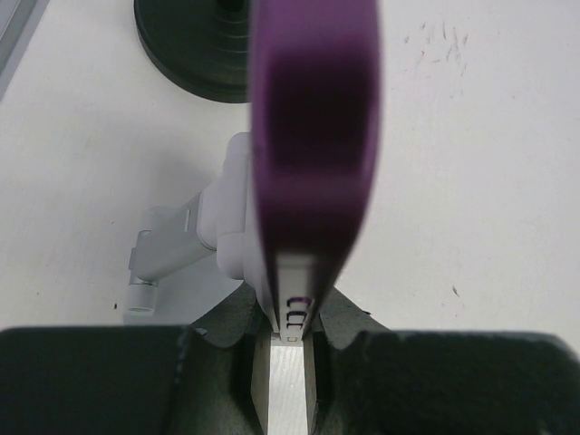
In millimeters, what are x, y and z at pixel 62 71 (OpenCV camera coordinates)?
(-130, -86, 198)

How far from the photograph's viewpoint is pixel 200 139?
211 millimetres

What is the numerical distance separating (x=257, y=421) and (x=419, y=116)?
23.7 cm

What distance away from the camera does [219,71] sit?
0.21 m

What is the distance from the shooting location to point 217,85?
20.8cm

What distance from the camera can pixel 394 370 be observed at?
32mm

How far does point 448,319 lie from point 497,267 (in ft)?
0.18

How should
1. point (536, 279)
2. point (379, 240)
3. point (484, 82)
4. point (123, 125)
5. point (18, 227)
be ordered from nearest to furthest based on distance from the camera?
point (18, 227) < point (123, 125) < point (379, 240) < point (536, 279) < point (484, 82)

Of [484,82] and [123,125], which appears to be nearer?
[123,125]

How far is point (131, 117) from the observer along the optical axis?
0.666 ft

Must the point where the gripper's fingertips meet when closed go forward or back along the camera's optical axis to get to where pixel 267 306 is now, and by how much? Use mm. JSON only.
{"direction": "back", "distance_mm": 62}

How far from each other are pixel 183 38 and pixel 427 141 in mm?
174

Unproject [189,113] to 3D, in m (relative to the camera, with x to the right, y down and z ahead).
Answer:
(-0.061, -0.066, 0.212)

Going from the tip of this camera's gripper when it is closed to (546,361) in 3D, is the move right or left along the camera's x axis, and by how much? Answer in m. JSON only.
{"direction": "right", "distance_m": 0.025}

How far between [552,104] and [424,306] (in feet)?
0.71

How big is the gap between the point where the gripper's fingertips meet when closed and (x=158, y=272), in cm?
5.6

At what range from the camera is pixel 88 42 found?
0.20 metres

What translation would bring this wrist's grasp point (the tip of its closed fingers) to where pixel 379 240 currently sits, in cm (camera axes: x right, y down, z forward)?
(5.7, -0.6, 7.8)

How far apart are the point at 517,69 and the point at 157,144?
0.29 meters

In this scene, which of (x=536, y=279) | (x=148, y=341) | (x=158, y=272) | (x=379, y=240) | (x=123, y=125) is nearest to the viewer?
(x=148, y=341)

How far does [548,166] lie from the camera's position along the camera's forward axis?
0.28 metres

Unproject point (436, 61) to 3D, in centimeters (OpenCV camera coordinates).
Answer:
(11.1, -12.5, 27.2)

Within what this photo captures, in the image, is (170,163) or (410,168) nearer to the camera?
(170,163)

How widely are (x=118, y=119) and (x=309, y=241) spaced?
19.2 cm

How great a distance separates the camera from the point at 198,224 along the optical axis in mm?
114

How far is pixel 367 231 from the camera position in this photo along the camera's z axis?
0.23 meters

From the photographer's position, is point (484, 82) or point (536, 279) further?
point (484, 82)
